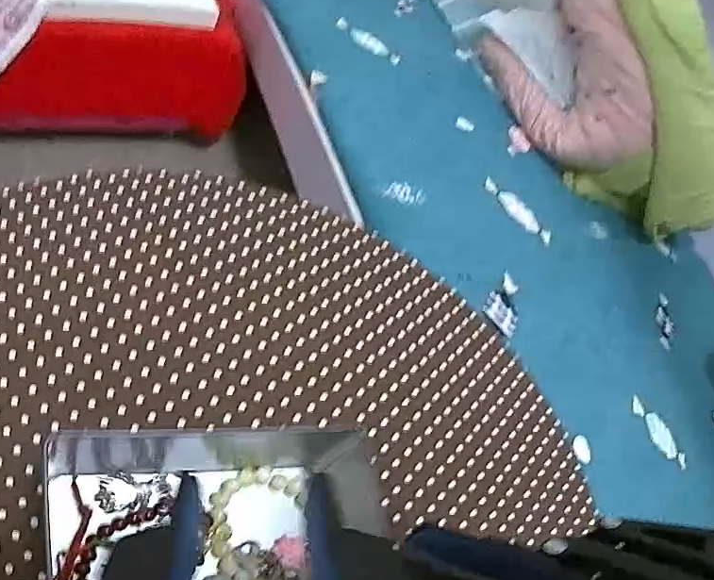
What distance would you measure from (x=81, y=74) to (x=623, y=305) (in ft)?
4.046

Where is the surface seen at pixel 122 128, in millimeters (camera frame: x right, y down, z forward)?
(-538, -393, 1251)

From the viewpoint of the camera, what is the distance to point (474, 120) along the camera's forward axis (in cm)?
125.2

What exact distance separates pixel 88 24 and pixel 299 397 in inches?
41.01

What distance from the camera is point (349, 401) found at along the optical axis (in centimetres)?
35.1

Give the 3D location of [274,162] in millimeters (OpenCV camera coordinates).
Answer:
(-207, -336, 1487)

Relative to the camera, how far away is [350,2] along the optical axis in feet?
4.386

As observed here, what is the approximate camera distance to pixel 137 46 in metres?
1.084

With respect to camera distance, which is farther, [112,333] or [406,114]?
[406,114]

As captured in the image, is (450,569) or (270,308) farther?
(270,308)

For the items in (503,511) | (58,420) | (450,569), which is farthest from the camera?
(503,511)

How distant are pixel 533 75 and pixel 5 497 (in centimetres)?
139.3

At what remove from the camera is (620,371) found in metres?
0.997

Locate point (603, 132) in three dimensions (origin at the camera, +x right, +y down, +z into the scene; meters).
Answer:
(0.558, -0.354, 1.181)

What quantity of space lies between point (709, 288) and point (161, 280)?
5.164 feet

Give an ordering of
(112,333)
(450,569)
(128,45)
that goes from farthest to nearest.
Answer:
(128,45)
(112,333)
(450,569)

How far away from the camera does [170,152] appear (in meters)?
1.354

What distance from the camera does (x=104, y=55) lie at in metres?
1.066

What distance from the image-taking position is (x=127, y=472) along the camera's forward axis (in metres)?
0.258

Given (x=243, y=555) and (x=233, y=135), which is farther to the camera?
(x=233, y=135)

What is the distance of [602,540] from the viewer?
0.557 ft

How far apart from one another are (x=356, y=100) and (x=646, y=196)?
0.729 metres

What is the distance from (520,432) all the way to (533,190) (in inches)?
35.03
